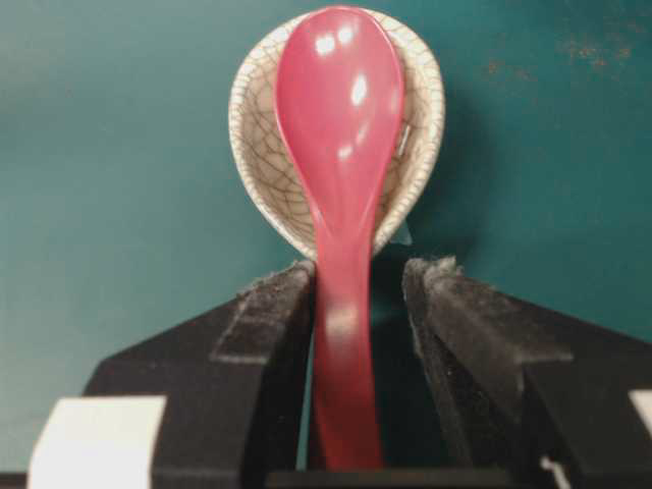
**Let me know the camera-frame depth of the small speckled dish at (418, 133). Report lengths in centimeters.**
19.3 cm, roughly.

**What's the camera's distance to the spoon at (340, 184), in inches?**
The depth is 7.3 in.

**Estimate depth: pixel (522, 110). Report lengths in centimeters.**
Close to 21.3 cm.

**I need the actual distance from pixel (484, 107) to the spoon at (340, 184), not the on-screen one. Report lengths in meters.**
0.063 m

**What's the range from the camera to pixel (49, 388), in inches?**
Around 7.2 in.

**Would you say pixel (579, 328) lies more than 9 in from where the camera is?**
No

